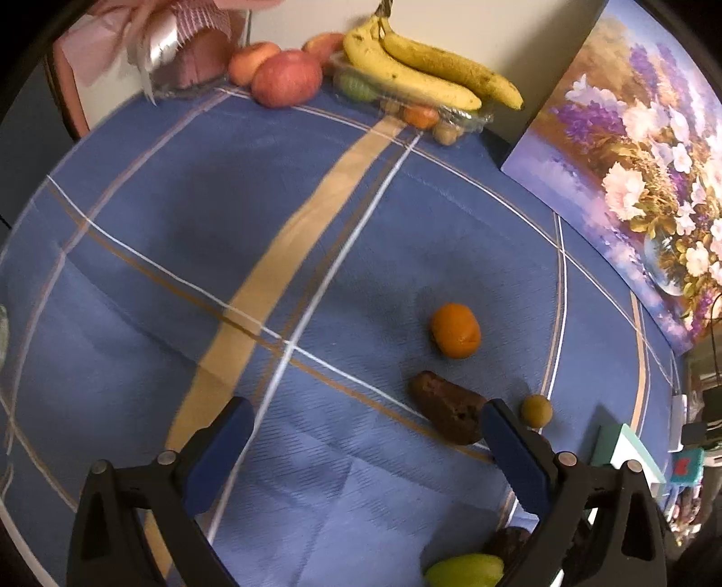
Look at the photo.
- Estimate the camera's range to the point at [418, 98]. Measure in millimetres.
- 213mm
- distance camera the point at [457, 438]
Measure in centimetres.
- 14.6cm
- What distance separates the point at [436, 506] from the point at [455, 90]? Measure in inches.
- 14.4in
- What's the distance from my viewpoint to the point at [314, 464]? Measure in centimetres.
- 13.9cm
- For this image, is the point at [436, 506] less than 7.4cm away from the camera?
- no
